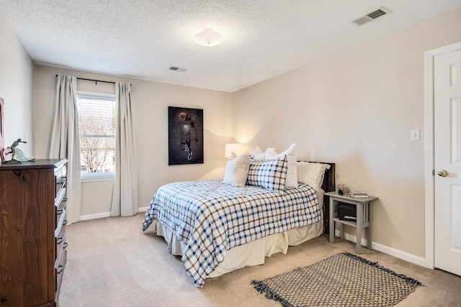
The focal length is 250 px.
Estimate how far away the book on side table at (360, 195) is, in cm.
290.2
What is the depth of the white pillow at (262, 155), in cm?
379.5
